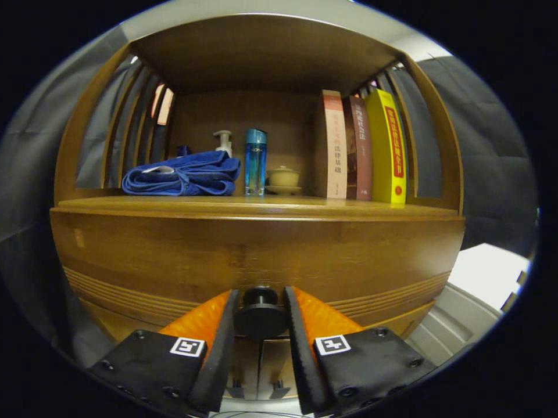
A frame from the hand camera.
Q1. Quick check: how far is the tall blue bottle located at (255,161) from the small lidded ceramic cup located at (283,179), in cm? A rough figure will do.
A1. 9 cm

Q2. Could you check which is nearer to the camera, the small pump bottle located at (224,142) or the folded blue towel located at (184,174)?
A2. the folded blue towel

Q3. Can you tell how far the tall blue bottle located at (255,161) is from the camera, in cm? A rough figure will do.
A3. 46 cm

Q4. From the camera, how far is the small lidded ceramic cup located at (283,179), in cm? A rough figure will do.
A4. 44 cm

